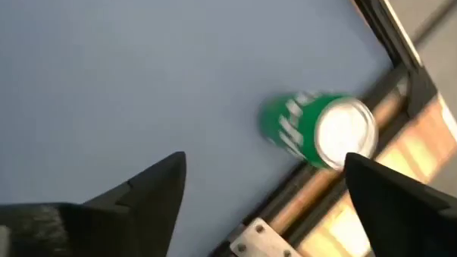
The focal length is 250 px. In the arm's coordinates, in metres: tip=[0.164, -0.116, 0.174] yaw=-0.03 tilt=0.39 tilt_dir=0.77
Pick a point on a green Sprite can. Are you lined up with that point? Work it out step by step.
Green Sprite can: pixel (319, 124)
Where the gripper would land: (218, 131)
Offset right in the picture ≈ 0.052 m
Offset up in the picture ≈ 0.014 m
Picture right, in the arm's axes = (cos(yaw), sin(yaw)) = (cos(-0.03), sin(-0.03)) = (1.000, -0.030)
Picture up, in the arm's axes = (-sin(yaw), cos(yaw)) = (0.030, 1.000)
Move = offset right * picture right + offset up * picture up = 0.052 * (1.000, -0.030) + 0.014 * (0.030, 1.000) = (0.052, 0.012) m
Target = tip + move = (0.164, -0.116) + (0.052, 0.012) = (0.216, -0.104) m
Distance to move = sqrt(0.052^2 + 0.012^2) = 0.053 m
Lined up (within 0.02 m)? 0.053 >= 0.02, so no
